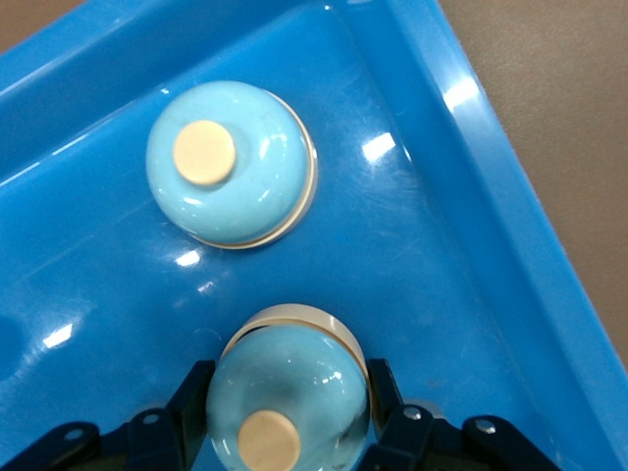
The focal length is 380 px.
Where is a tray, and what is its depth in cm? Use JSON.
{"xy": [510, 245], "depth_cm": 12.2}
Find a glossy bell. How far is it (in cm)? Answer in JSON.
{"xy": [288, 398], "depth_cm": 12.0}
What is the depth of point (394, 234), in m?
0.154
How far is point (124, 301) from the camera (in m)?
0.168
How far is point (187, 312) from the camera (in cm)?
16.5
